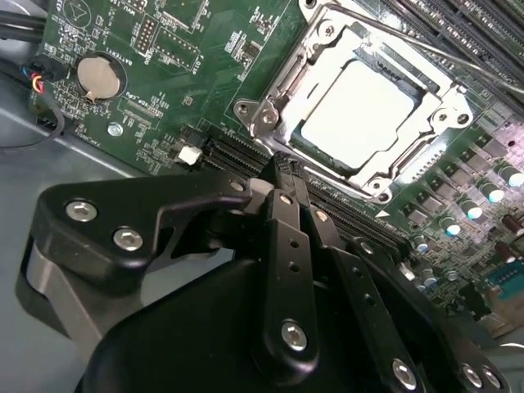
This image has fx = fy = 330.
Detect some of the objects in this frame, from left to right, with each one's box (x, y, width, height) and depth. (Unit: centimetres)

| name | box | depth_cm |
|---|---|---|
| green motherboard | [41, 0, 483, 305] | 15.3 |
| silver computer processor | [234, 0, 239, 203] | 15.0 |

